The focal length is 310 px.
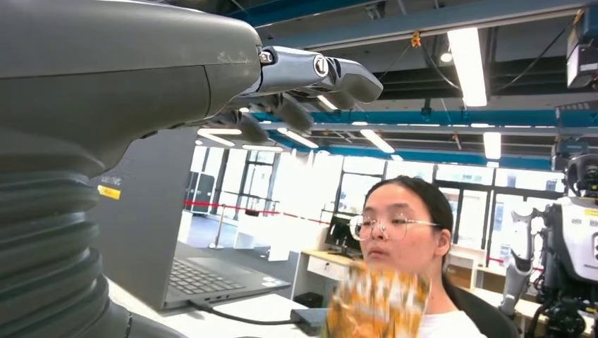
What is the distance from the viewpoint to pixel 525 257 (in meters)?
1.626
